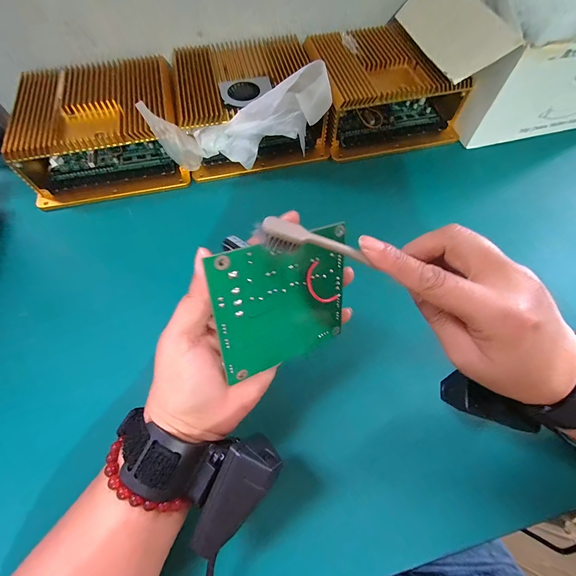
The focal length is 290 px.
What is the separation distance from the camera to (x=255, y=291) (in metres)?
0.170

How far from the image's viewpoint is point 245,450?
0.179 metres

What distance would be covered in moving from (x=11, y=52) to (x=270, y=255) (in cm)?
46.7

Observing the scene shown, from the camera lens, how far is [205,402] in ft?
0.578

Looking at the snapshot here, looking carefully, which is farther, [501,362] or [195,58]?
[195,58]

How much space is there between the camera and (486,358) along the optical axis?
0.546 ft

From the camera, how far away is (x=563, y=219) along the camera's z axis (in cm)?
42.4

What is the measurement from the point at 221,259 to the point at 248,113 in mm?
254

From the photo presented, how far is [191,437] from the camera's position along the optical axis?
7.00 inches

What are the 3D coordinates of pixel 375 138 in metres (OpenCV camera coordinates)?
(0.119, -0.202, 0.391)

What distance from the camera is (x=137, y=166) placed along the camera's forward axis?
372 mm

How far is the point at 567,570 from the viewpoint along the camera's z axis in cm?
42.6

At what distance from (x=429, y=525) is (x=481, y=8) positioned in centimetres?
54.7

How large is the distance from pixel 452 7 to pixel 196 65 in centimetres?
33.3

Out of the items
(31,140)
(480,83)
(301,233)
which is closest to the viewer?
(301,233)

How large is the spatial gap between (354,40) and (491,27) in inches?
6.38

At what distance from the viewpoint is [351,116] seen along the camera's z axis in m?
0.409

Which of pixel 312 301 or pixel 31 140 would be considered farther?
pixel 31 140

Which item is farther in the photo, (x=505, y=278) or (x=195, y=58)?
(x=195, y=58)

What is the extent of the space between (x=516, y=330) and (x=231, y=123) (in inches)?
13.58

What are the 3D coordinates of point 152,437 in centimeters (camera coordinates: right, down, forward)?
(-8.0, 8.8, 17.1)

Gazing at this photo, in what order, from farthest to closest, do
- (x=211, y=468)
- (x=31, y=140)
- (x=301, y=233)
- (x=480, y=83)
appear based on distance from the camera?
(x=480, y=83), (x=31, y=140), (x=211, y=468), (x=301, y=233)

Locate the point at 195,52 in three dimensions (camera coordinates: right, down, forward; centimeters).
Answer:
(-12.4, -31.6, 38.7)
